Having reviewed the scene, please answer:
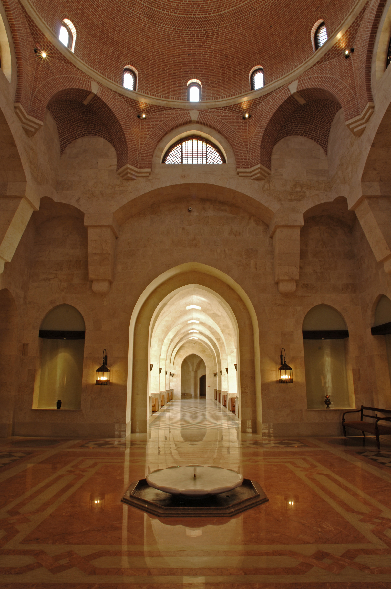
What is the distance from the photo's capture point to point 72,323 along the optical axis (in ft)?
38.3

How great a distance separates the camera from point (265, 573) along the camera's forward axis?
344 centimetres

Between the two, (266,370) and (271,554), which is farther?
(266,370)

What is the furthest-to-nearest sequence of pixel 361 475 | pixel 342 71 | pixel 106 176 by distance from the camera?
pixel 106 176, pixel 342 71, pixel 361 475

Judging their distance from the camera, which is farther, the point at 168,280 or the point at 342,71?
the point at 168,280

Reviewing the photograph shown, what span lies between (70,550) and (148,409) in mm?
8544

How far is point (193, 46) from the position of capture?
12.5m

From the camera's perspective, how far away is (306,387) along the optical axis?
11.4 m

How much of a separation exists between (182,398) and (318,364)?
25.8 m

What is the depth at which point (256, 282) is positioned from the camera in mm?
11633

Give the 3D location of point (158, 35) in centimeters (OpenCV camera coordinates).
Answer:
(-128, -904, 1221)

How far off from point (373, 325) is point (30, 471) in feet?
32.7

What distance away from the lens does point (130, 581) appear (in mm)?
3318

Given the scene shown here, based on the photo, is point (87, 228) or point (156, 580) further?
point (87, 228)

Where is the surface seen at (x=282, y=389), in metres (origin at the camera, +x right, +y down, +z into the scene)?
(2.69, 2.97, 10.91)

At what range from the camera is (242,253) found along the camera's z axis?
11.9 m

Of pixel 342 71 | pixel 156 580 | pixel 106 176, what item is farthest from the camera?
pixel 106 176

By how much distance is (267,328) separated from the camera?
11.2 m

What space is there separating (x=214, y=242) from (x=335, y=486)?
809cm

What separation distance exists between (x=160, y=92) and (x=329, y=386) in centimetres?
1174

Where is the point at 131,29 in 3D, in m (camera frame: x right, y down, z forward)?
(-2.17, -8.92, 11.80)

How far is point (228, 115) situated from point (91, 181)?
5.16 metres

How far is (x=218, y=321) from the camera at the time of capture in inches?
875
